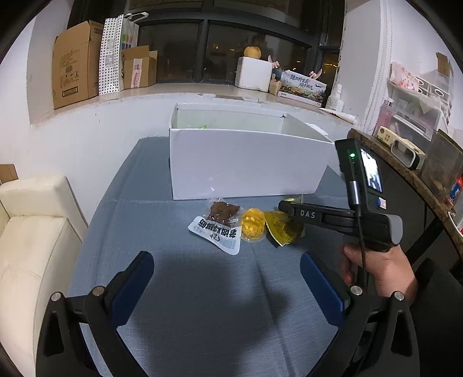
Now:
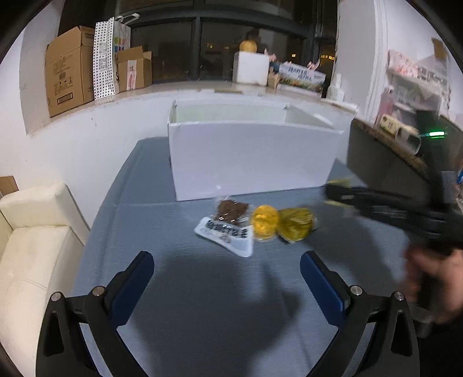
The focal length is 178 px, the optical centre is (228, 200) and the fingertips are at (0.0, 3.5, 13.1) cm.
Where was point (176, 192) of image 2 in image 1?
[173, 191]
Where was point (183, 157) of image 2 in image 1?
[182, 159]
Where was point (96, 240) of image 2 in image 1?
[95, 236]
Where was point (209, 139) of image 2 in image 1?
[207, 145]
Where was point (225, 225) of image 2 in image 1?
[216, 224]
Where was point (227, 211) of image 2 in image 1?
[219, 212]
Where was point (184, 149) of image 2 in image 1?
[183, 153]
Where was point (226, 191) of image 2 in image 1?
[220, 194]
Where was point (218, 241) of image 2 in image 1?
[208, 238]
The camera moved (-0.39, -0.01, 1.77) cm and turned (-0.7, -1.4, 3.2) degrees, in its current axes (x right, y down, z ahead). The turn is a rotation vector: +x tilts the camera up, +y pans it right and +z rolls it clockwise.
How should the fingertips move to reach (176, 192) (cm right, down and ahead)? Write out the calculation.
Same point in image 1: (173, 191)
Lens distortion: small
Without the rotation = (173, 191) rotated by (0.7, 1.4, -3.2) degrees = (177, 192)
Shift in x = 177 − 176 = 1 px, too small to triangulate
Estimated depth ≈ 24.9 cm
Right of the camera = (x − centre x) × depth / focal length = (176 − 228) × 24.9 / 178 = -7.3 cm
Down from the camera = (y − centre y) × depth / focal length = (192 − 200) × 24.9 / 178 = -1.1 cm
From the fingertips = (right, down, depth) − fingertips = (-7.3, -1.1, 24.9) − (0.0, 3.5, 13.1) = (-7.3, -4.6, 11.8) cm
Between the fingers? no
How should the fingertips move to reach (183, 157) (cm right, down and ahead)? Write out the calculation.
Same point in image 1: (182, 159)
Lens distortion: small
Without the rotation = (182, 159) rotated by (0.7, 1.4, -3.2) degrees = (184, 159)
Shift in y = 159 − 157 = 2 px, too small to triangulate
Estimated depth ≈ 21.4 cm
Right of the camera ≈ -5.7 cm
Down from the camera ≈ -5.4 cm
From the fingertips = (right, down, depth) − fingertips = (-5.7, -5.4, 21.4) − (0.0, 3.5, 13.1) = (-5.7, -8.9, 8.3) cm
Between the fingers? no
